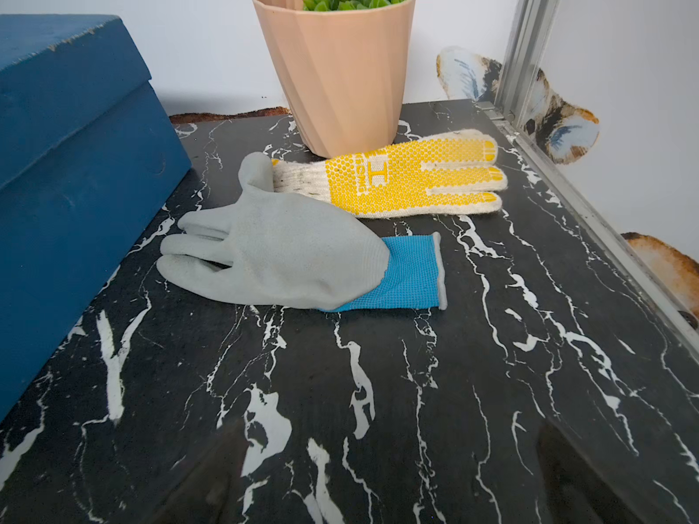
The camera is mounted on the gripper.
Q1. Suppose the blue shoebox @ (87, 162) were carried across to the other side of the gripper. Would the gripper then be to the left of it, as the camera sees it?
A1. Yes

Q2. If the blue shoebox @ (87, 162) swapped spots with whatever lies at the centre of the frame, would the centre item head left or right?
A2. Left

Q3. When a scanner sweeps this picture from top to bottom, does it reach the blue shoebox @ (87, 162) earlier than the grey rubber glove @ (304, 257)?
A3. Yes

